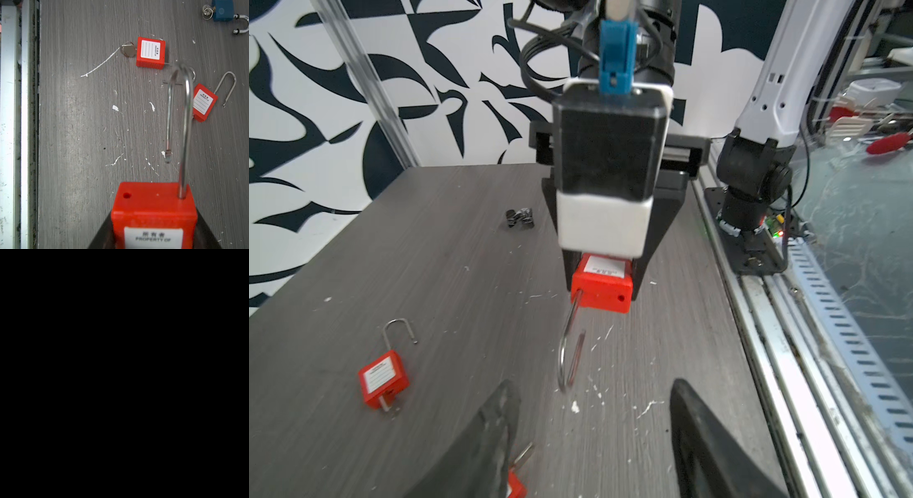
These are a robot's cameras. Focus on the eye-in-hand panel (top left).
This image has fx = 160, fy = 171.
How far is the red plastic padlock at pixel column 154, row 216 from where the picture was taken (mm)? 68 millimeters.
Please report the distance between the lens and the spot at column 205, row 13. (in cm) 26.1 centimeters.
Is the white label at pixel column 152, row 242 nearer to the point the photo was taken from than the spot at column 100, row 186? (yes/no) Yes.
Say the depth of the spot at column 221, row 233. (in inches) 9.1 inches.
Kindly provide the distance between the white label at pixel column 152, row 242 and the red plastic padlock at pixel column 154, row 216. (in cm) 1.4 centimeters.
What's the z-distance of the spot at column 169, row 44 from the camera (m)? 0.270 meters.
